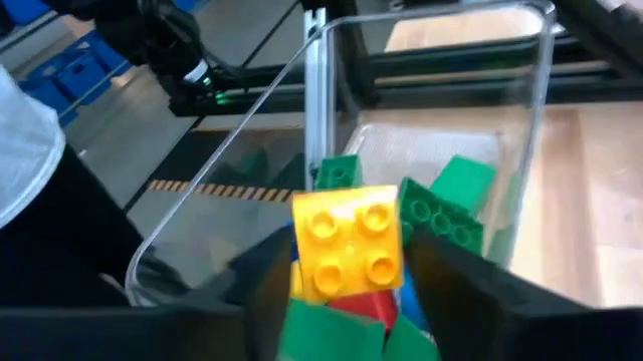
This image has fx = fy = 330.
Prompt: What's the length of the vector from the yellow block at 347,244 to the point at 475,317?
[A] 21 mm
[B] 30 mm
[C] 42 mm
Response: C

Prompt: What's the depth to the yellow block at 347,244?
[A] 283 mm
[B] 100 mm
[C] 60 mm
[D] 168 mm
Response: B

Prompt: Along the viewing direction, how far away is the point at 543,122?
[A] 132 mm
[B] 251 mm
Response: B

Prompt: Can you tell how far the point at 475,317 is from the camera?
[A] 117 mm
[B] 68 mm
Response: B

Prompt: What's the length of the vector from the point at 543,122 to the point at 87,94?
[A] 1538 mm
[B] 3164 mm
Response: B

